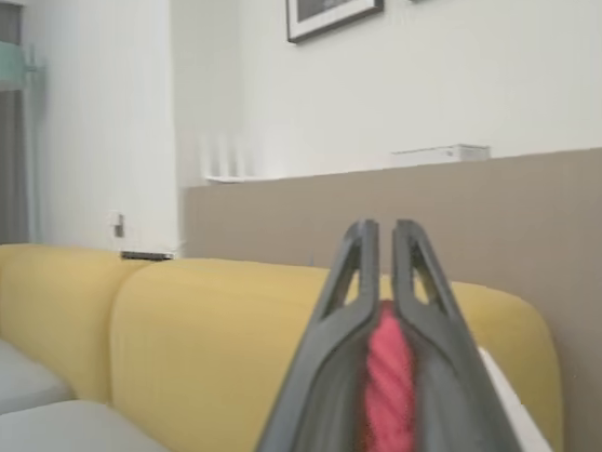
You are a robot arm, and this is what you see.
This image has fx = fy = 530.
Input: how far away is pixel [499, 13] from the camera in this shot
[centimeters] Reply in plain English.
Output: Pixel [499, 13] is at a depth of 115.0 cm.
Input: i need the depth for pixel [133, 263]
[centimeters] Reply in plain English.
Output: From the viewpoint of this photo, pixel [133, 263] is 168.8 cm away.
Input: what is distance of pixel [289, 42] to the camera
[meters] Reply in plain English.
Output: Looking through the camera, pixel [289, 42] is about 1.774 m away.
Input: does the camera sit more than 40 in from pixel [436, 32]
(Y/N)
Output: Y.
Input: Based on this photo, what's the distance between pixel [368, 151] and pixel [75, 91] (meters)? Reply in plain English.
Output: As the crow flies, pixel [368, 151] to pixel [75, 91] is 1.706 m.
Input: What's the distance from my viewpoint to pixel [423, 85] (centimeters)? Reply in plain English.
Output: The depth of pixel [423, 85] is 133.8 cm.
